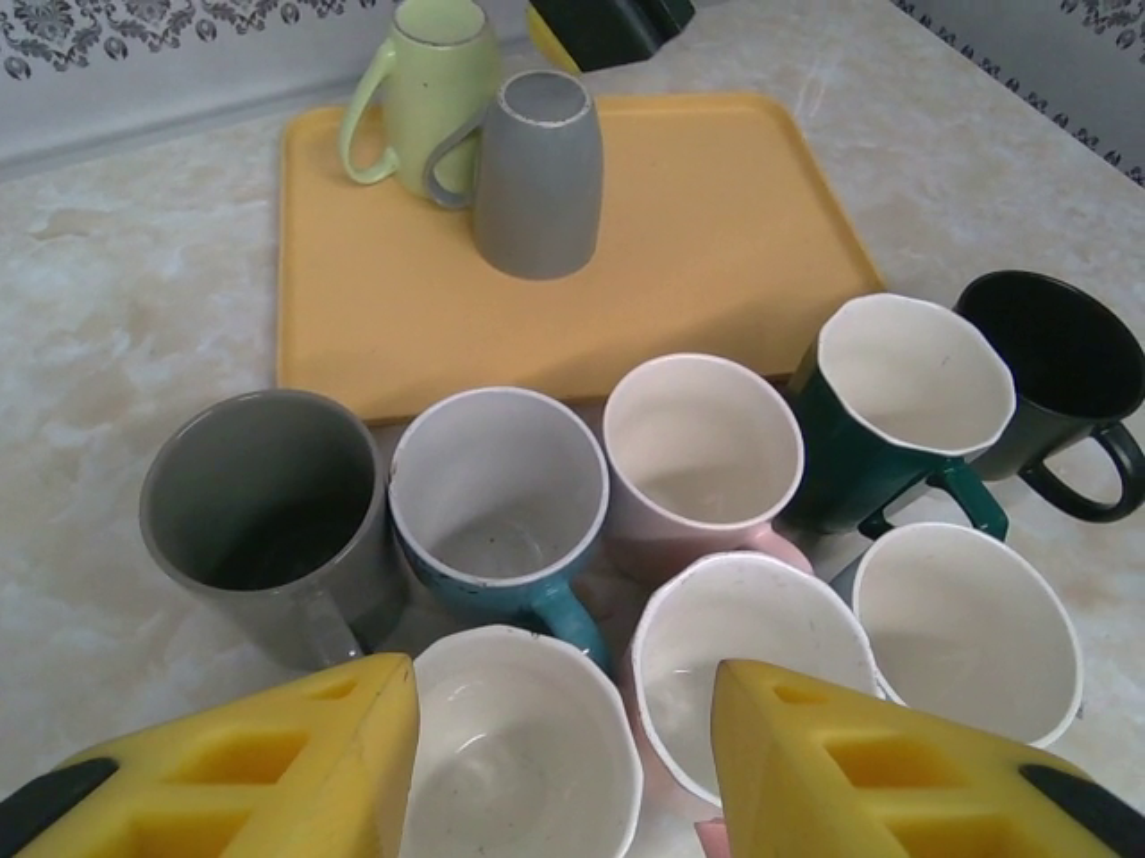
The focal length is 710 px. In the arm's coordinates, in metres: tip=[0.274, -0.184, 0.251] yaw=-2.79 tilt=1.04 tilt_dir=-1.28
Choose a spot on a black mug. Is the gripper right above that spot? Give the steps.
Black mug: pixel (1076, 358)
Spot straight below the gripper: (501, 826)
Gap right in the picture ≈ 0.273 m
Gap up in the picture ≈ 0.202 m
Picture right, in the arm's axes = (cos(yaw), sin(yaw)) = (cos(-2.79), sin(-2.79)) = (-0.939, -0.344)
Picture up, in the arm's axes = (-sin(yaw), cos(yaw)) = (0.344, -0.939)
Move = gap right · picture right + gap up · picture up = 0.273 · (-0.939, -0.344) + 0.202 · (0.344, -0.939) = (-0.187, -0.284) m
Goal = tip + move = (0.274, -0.184) + (-0.187, -0.284) = (0.087, -0.468) m
Distance to move = √((-0.187)² + (-0.284)²) = 0.340 m
Lined up (within 0.02 m)? 0.340 ≥ 0.02, so no
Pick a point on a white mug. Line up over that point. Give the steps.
White mug: pixel (526, 764)
Spot straight below the gripper: (501, 826)
Gap right in the picture ≈ 0.010 m
Gap up in the picture ≈ 0.023 m
Picture right, in the arm's axes = (cos(yaw), sin(yaw)) = (cos(-2.79), sin(-2.79)) = (-0.939, -0.344)
Picture up, in the arm's axes = (-sin(yaw), cos(yaw)) = (0.344, -0.939)
Move = gap right · picture right + gap up · picture up = 0.010 · (-0.939, -0.344) + 0.023 · (0.344, -0.939) = (-0.001, -0.025) m
Goal = tip + move = (0.274, -0.184) + (-0.001, -0.025) = (0.273, -0.209) m
Distance to move = √((-0.001)² + (-0.025)²) = 0.025 m
Lined up before moving (within 0.02 m)? 0.025 ≥ 0.02, so no
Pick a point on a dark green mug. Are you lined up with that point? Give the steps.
Dark green mug: pixel (900, 392)
Spot straight below the gripper: (501, 826)
Gap right in the picture ≈ 0.179 m
Gap up in the picture ≈ 0.181 m
Picture right, in the arm's axes = (cos(yaw), sin(yaw)) = (cos(-2.79), sin(-2.79)) = (-0.939, -0.344)
Picture up, in the arm's axes = (-sin(yaw), cos(yaw)) = (0.344, -0.939)
Move = gap right · picture right + gap up · picture up = 0.179 · (-0.939, -0.344) + 0.181 · (0.344, -0.939) = (-0.106, -0.232) m
Goal = tip + move = (0.274, -0.184) + (-0.106, -0.232) = (0.168, -0.416) m
Distance to move = √((-0.106)² + (-0.232)²) = 0.255 m
Lined up (within 0.02 m)? 0.255 ≥ 0.02, so no
